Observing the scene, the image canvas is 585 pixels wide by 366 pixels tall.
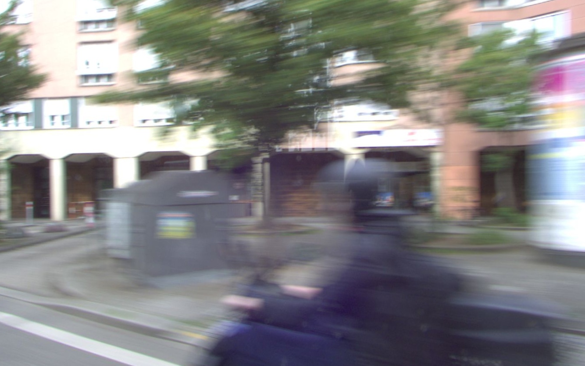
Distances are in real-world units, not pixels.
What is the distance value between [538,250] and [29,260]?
12.1m

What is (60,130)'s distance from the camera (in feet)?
71.6

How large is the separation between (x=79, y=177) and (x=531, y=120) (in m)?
23.6

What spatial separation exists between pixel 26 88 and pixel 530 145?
20.7 metres

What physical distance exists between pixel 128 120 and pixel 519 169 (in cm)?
2023

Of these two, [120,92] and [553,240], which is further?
[553,240]

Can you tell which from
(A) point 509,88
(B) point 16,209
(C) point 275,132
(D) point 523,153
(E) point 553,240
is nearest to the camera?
(C) point 275,132

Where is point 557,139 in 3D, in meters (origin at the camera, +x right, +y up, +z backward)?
(4.99, 0.78, -8.58)

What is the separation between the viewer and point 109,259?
9.23 meters

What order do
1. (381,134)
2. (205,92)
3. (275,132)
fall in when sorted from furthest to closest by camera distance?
1. (381,134)
2. (275,132)
3. (205,92)

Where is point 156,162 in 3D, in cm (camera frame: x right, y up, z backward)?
(-776, 114, -2404)

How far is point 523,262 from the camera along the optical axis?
913 cm

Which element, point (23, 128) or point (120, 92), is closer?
point (120, 92)

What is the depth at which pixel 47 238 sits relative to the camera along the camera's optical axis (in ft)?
43.5

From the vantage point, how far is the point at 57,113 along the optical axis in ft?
72.3

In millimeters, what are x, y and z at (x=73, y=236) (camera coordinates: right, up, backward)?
(-7764, -1803, -14659)

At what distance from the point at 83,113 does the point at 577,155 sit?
70.2 feet

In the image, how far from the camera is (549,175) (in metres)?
8.71

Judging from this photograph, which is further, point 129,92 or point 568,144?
point 568,144

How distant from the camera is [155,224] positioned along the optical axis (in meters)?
6.44

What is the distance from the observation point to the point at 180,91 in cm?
713

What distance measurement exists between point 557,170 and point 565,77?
1.64m

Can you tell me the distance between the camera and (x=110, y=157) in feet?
79.4
